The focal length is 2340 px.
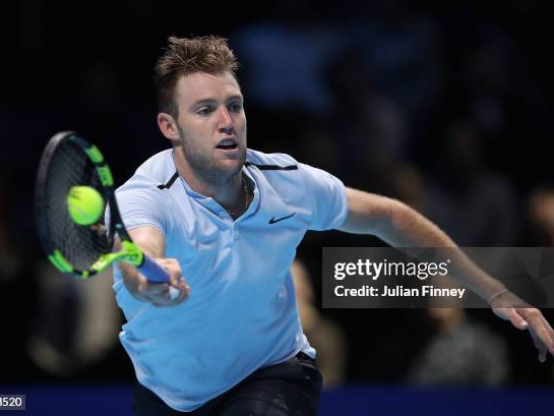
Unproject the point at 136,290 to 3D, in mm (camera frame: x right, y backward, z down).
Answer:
(-460, -7689, 270)

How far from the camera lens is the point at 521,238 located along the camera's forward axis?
15.6 metres

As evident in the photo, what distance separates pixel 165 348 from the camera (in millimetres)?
9256

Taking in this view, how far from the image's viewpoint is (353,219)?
397 inches

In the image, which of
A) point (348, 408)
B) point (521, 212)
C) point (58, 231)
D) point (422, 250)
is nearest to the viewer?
point (58, 231)

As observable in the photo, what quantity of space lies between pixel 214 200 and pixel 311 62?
29.0 feet

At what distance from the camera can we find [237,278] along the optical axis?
8.98 m

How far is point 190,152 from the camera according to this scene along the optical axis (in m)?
9.23

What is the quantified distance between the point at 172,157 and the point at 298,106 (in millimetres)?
8409

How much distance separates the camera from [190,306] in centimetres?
899

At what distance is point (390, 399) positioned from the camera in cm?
1324

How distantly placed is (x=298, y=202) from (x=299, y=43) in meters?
8.51

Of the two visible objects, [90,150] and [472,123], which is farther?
[472,123]

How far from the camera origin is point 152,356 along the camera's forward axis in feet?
30.6

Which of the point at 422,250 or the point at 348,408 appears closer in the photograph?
the point at 422,250

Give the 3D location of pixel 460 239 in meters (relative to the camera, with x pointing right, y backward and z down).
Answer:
(1.24, -15.84, 0.21)

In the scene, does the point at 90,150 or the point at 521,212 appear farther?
the point at 521,212

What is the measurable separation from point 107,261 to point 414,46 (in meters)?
10.8

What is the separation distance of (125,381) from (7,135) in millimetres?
3763

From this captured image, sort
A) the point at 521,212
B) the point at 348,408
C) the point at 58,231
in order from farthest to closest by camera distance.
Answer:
the point at 521,212
the point at 348,408
the point at 58,231

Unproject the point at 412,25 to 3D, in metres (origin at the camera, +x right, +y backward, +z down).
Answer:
(1.05, -18.22, -1.41)

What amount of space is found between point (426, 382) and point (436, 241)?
3569mm

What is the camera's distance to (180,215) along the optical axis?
350 inches
